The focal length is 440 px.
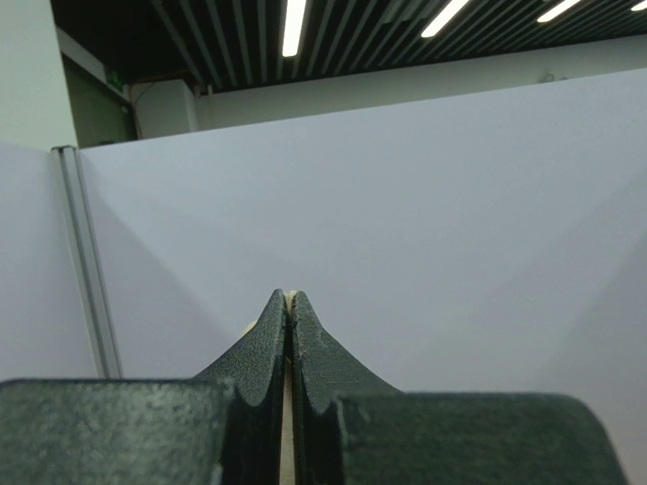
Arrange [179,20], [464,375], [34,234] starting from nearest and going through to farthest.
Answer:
1. [34,234]
2. [464,375]
3. [179,20]

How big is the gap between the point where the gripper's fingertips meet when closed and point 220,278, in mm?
622

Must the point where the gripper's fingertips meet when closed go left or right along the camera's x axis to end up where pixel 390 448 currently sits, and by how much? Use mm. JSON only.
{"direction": "right", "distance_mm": 17}

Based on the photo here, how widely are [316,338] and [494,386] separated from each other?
77.8 centimetres

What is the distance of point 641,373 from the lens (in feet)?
2.624

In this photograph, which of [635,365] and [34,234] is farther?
[635,365]

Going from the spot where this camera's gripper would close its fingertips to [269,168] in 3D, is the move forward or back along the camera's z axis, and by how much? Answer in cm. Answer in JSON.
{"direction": "forward", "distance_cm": 58.7}

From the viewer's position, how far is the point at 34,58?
1.211 meters

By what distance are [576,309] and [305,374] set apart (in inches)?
32.78

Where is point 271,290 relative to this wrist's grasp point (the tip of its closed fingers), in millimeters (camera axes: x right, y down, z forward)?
(-80, 63, 605)

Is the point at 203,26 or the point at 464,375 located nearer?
the point at 464,375

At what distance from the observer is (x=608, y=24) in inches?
159.31

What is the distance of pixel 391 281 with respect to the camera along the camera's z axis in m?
0.760

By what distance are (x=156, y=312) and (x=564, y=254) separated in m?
0.711

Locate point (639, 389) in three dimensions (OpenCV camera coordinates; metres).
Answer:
(0.555, 0.258, 0.802)

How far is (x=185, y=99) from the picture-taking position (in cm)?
409.3

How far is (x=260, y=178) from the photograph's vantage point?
2.417ft

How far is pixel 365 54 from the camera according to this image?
404.0cm

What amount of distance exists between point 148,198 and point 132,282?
150 mm

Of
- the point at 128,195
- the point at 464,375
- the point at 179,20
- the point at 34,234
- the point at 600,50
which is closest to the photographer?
the point at 34,234

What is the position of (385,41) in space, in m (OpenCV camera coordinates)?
(0.535, -1.767, 3.898)

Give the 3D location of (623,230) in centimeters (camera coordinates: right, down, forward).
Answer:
(51.0, -2.1, 77.9)

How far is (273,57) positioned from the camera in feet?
12.915

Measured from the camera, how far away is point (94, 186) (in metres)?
0.728

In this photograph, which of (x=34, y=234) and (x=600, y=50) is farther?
(x=600, y=50)

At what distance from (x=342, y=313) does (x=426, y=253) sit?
177 mm

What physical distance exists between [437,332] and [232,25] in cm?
330.9
